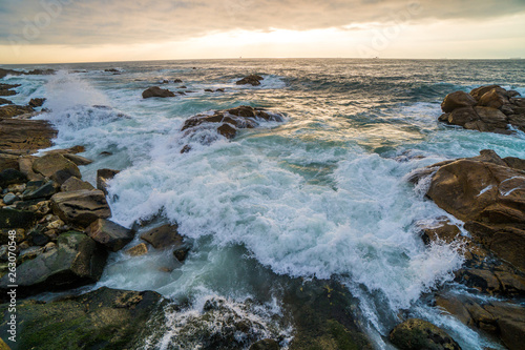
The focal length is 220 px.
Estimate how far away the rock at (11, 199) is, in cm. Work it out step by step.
Opposite edges: (3, 202), (16, 194)
Actual size ≈ 34.9 cm
Size in pixels = √((16 − 3)² + (202 − 194)²) = 15 px
Depth = focal length × actual size ÷ size in pixels = 220 × 34.9 ÷ 15 = 511.9 cm
